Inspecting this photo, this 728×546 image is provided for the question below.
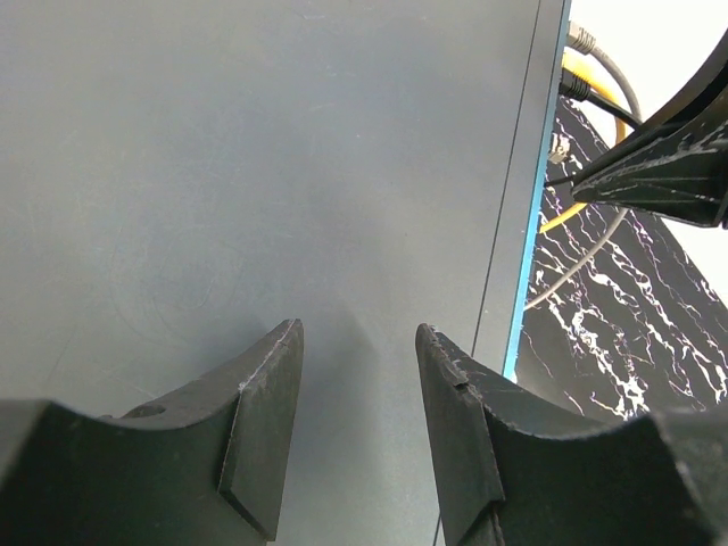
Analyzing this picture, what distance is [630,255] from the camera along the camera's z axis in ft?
2.166

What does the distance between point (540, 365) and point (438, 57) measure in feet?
1.444

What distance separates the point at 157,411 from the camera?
0.239 ft

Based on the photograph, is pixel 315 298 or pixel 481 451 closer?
pixel 481 451

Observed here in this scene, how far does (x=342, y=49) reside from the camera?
222mm

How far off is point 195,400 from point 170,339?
0.311 feet

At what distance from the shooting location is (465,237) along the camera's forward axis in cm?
20.8

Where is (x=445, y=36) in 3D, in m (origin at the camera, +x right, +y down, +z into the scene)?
(0.044, -0.132, 0.241)

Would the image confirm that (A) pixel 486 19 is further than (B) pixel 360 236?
Yes

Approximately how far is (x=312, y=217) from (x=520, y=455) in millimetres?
152

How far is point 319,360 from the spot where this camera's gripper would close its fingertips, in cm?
3.4

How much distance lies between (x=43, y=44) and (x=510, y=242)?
22.2cm

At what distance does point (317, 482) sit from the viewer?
0.534 feet

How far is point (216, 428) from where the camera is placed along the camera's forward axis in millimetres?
67

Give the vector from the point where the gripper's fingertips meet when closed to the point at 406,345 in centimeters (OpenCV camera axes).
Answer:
(1.9, 0.9, 3.7)

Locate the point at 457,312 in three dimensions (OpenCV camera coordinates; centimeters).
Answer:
(4.1, 1.6, 19.6)

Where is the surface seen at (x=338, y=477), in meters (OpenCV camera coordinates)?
(-0.010, 0.075, 0.165)

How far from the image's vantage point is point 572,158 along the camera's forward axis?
692mm

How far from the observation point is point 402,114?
220mm

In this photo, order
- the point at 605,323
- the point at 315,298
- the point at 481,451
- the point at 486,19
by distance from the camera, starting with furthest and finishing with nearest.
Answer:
the point at 605,323 > the point at 486,19 > the point at 315,298 > the point at 481,451

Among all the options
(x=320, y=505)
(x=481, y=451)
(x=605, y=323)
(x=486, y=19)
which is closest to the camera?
(x=481, y=451)

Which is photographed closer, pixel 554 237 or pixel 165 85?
pixel 165 85

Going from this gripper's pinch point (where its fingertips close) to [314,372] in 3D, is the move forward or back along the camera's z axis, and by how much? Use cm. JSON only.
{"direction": "forward", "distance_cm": 2.5}

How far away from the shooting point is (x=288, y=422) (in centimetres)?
12.5

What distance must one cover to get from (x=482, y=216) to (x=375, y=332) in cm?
7.9

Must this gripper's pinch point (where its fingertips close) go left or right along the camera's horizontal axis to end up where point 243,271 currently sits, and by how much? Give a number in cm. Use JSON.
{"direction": "left", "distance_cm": 4.7}

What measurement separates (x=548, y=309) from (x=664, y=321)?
0.197 meters
